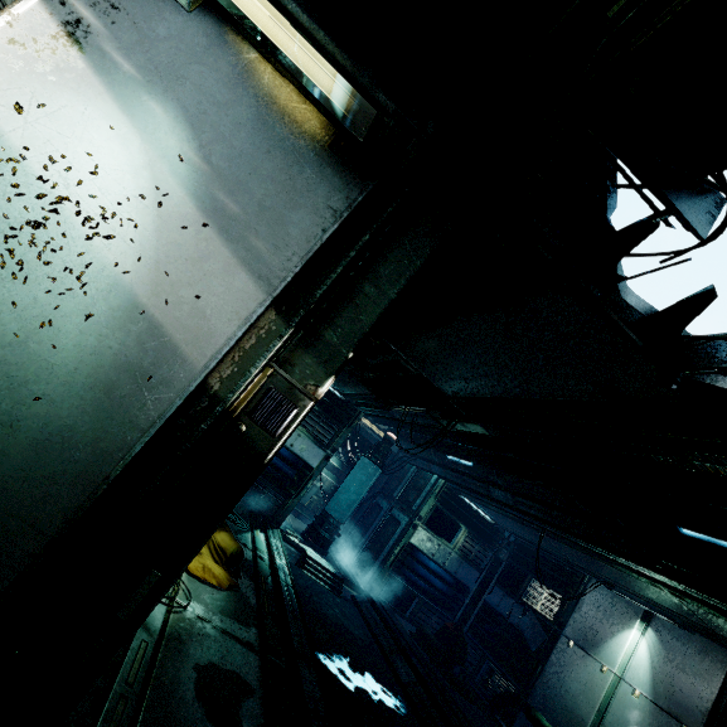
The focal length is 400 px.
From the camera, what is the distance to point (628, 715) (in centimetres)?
868

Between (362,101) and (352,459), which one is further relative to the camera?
(352,459)

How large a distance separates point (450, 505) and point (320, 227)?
1361 centimetres

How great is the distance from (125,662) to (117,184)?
4.03 meters

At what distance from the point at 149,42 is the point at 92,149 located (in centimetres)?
59

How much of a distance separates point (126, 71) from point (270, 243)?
0.98m

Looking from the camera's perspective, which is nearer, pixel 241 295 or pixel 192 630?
pixel 241 295

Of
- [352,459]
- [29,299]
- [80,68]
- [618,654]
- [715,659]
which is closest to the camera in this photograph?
[29,299]

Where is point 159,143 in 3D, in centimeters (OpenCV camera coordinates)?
(-93, -101, 183)

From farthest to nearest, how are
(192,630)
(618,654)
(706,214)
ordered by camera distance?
(618,654), (192,630), (706,214)

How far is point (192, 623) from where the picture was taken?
16.0 ft

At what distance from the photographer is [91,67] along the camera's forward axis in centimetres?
177

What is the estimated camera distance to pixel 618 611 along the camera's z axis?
10.2m

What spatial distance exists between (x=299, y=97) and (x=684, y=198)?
75.4 inches

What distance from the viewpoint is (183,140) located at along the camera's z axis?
1.86 meters

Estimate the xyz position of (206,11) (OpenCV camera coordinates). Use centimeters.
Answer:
(-76, -169, 193)

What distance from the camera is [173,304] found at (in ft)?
5.92

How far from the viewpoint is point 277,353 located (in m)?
1.93

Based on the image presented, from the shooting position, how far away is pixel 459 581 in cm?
1408

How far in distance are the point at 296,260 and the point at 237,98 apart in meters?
0.83

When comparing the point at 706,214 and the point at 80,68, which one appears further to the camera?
the point at 706,214

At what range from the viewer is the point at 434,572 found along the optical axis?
1369 centimetres

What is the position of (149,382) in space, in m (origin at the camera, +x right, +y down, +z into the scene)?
(-0.94, 0.08, 1.76)
